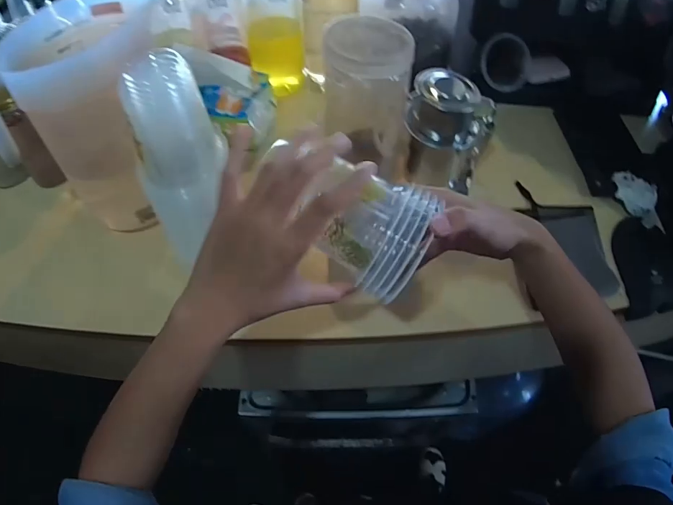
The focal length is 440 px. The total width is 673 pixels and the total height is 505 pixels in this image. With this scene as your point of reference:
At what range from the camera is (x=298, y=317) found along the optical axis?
46.4cm

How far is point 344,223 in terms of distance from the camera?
310mm

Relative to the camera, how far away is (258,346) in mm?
485

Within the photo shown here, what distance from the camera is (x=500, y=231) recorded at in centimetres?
32.1

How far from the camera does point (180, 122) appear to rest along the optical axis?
338 millimetres

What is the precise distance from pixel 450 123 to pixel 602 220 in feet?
0.870

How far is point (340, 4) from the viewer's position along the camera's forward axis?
0.531 m

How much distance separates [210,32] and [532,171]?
1.750 ft

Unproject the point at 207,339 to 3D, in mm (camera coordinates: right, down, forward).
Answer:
(-89, 63, 298)

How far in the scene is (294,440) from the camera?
1.232m

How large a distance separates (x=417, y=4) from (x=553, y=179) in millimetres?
351

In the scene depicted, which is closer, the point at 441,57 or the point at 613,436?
the point at 613,436

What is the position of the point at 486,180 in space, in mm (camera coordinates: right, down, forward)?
(209, -94, 580)

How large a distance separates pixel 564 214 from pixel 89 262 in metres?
0.597

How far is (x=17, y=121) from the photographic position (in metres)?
0.428

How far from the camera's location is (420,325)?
0.469 meters

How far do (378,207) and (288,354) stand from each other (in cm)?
27.0

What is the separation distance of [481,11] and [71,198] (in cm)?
65.1

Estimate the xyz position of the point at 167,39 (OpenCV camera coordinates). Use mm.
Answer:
(-248, -318, 570)
